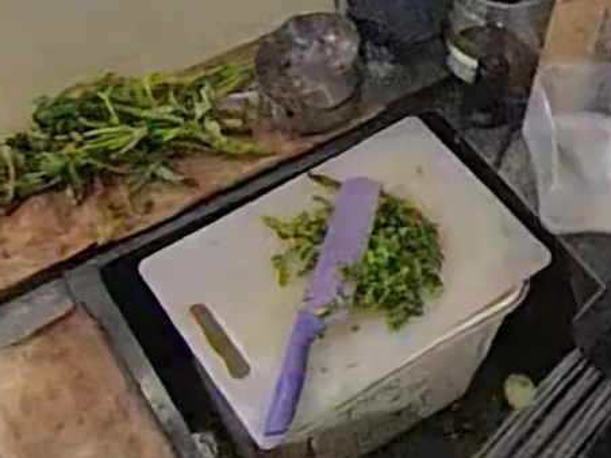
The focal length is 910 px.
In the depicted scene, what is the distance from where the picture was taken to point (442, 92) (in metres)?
0.88

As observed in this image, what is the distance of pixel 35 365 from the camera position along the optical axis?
2.310ft

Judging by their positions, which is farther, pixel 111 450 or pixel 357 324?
pixel 357 324

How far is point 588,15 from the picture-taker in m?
0.80

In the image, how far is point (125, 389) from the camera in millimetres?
693

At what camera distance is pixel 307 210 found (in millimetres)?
795

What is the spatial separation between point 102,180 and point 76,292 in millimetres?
107

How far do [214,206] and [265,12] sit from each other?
177 millimetres

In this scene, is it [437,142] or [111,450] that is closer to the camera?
[111,450]

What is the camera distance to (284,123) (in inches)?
32.75

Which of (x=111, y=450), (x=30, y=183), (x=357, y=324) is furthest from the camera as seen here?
(x=30, y=183)

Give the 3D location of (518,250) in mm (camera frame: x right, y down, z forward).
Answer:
(183, 19, 782)

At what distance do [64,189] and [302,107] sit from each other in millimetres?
223

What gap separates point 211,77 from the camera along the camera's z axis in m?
0.88

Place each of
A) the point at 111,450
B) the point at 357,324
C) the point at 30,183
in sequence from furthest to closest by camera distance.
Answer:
the point at 30,183 → the point at 357,324 → the point at 111,450

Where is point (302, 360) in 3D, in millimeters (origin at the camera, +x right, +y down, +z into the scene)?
(-3, 103, 720)

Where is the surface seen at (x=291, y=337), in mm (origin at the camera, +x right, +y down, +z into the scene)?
(-11, 86, 725)

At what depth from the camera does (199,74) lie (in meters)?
0.87

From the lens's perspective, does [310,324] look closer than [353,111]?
Yes

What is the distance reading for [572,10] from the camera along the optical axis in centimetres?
79.8

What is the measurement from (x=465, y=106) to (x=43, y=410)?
1.528ft

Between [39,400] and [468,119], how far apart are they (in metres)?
0.46

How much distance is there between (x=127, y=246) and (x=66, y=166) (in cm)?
9.9
